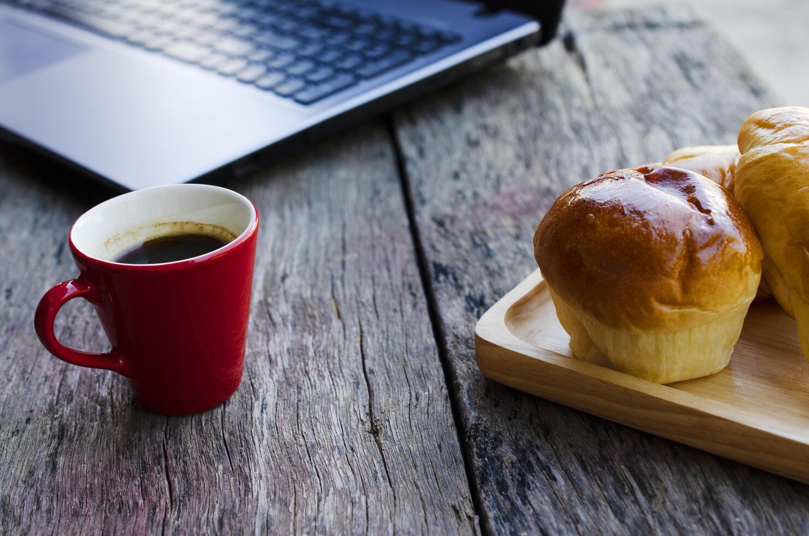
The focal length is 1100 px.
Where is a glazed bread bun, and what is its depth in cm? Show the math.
Location: (650, 271)
Edges: (554, 203), (738, 335)
Span in pixels = √((738 − 554)² + (335 − 203)²) = 226 px
True span ≈ 9.1 cm
Depth = focal length × true span / span in pixels = 1100 × 9.1 / 226 = 44.3 cm
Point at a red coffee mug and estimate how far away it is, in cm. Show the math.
Location: (163, 298)
Edges: (153, 188), (173, 413)
Span in pixels = √((173 − 153)² + (413 − 188)²) = 226 px
True span ≈ 9.5 cm
Depth = focal length × true span / span in pixels = 1100 × 9.5 / 226 = 46.2 cm
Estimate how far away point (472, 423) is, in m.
0.467
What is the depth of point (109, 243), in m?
0.470
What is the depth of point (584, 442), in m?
0.453
